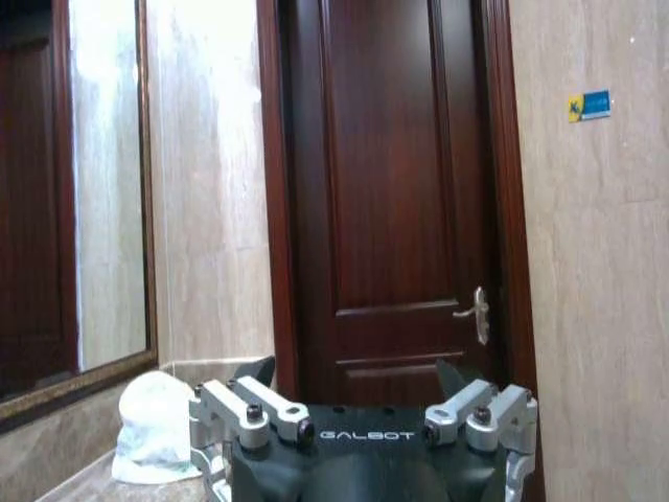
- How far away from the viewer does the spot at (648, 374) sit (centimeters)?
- Estimated at 102.3 cm.
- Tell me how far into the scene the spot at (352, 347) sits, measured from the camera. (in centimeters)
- Around 119.0 cm.
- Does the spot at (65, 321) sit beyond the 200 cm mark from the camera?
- No
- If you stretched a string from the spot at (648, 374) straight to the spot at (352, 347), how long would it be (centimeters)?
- About 90.7 cm.
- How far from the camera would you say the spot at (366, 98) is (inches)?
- Maybe 47.6 in.
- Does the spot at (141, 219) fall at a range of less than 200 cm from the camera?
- Yes
